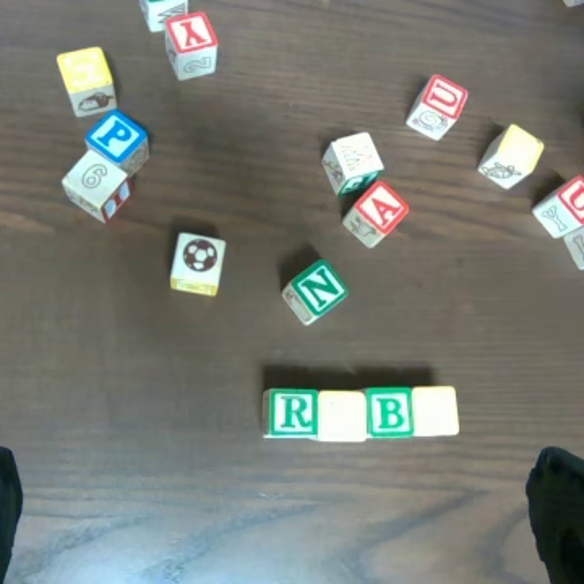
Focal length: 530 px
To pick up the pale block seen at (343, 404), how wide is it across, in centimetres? 2.9cm
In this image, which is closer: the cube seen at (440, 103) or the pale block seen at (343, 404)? the pale block
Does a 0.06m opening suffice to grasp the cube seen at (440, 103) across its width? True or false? true
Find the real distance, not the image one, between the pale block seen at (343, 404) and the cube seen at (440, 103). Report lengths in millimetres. 233mm
